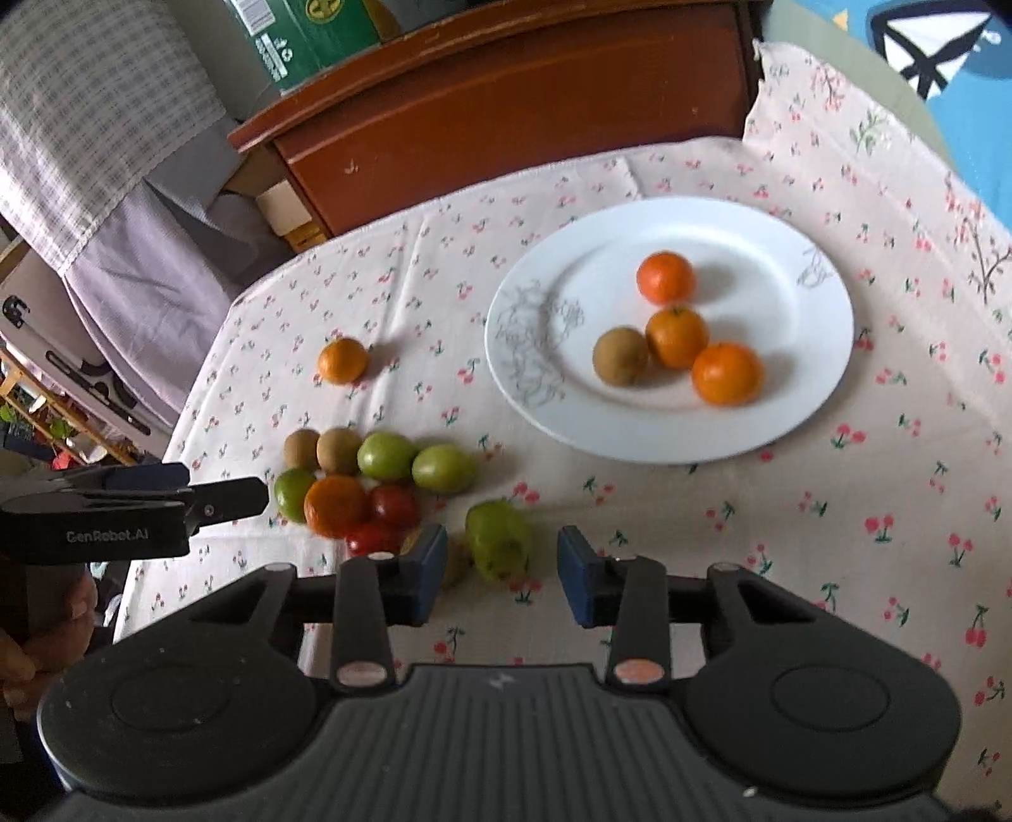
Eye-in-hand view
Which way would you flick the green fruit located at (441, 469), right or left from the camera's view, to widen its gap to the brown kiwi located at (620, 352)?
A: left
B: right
A
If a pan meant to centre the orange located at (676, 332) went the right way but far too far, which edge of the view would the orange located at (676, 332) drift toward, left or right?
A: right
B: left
B
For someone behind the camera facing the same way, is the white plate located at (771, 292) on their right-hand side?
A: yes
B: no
A
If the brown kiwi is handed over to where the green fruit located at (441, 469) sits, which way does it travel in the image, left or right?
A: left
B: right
A
